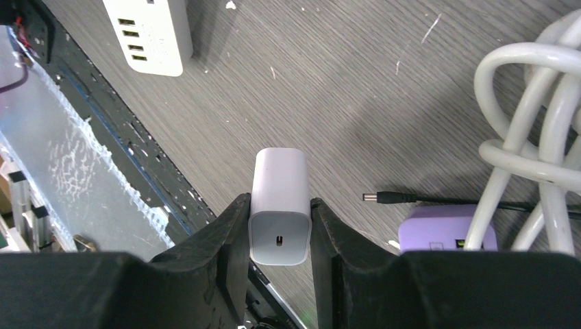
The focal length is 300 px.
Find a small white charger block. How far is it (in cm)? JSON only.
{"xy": [279, 223], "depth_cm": 12.8}
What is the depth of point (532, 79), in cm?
11.3
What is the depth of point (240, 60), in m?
0.248
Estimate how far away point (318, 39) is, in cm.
20.4
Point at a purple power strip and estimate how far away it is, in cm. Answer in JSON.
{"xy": [434, 226], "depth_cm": 16.4}
